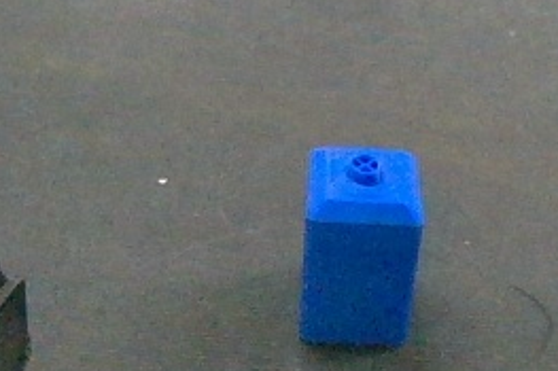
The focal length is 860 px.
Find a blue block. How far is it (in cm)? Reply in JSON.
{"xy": [365, 206], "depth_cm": 32.3}
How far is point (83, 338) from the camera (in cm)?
35.1
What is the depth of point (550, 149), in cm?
48.3
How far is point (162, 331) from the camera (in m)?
0.355
